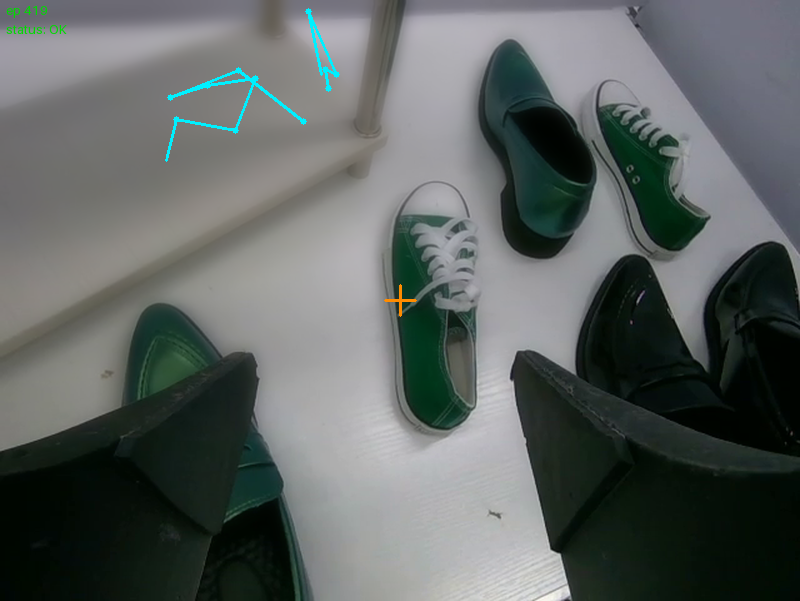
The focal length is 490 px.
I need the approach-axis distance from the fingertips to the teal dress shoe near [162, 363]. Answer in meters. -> Around 0.116 meters.
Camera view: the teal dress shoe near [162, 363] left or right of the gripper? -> Left.
